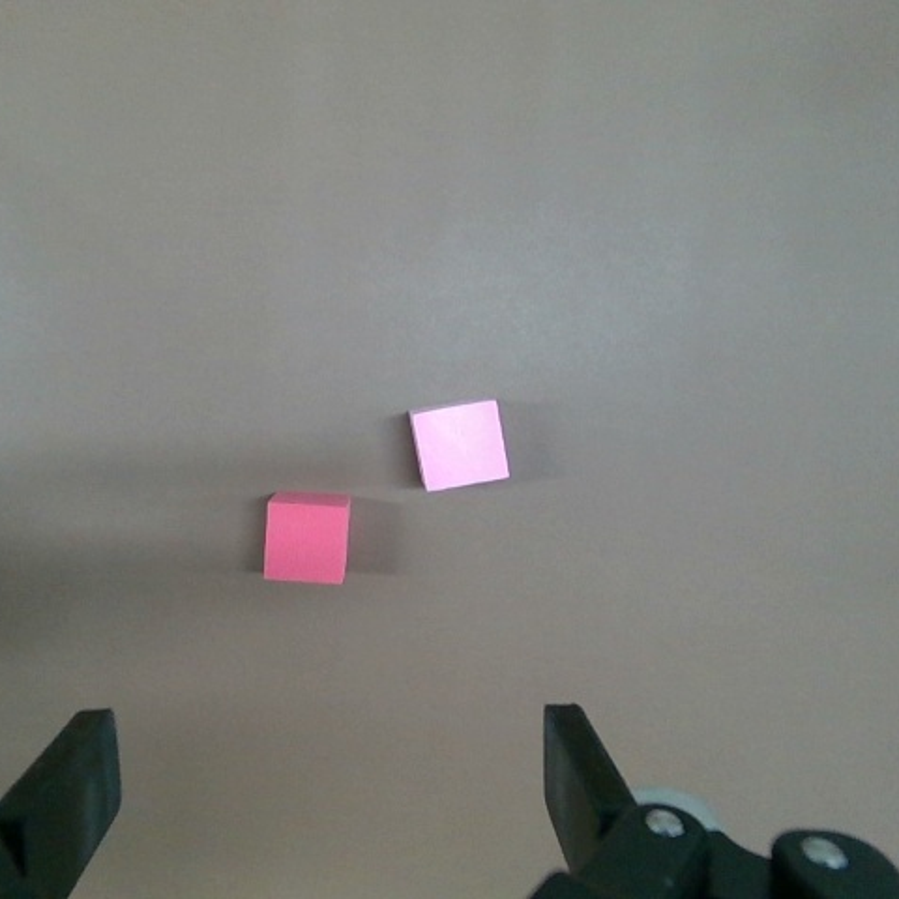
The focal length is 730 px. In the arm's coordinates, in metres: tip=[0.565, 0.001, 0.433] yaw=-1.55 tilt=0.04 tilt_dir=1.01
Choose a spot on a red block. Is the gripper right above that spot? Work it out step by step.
Red block: at (306, 540)
Going straight down, the gripper lands at: (380, 475)
Gap right in the image ~ -0.056 m
Gap up in the image ~ -0.041 m
Image right, in the arm's axes = (cos(yaw), sin(yaw)) = (cos(-1.55), sin(-1.55)) = (0.021, -1.000)
Image up, in the arm's axes = (-sin(yaw), cos(yaw)) = (1.000, 0.021)
Move = gap right * image right + gap up * image up = -0.056 * (0.021, -1.000) + (-0.041) * (1.000, 0.021) = (-0.042, 0.055) m
Goal = tip + move = (0.565, 0.001) + (-0.042, 0.055) = (0.523, 0.056) m
Length of the move = sqrt((-0.042)**2 + 0.055**2) = 0.069 m
Lined up (within 0.02 m)? 0.069 >= 0.02, so no
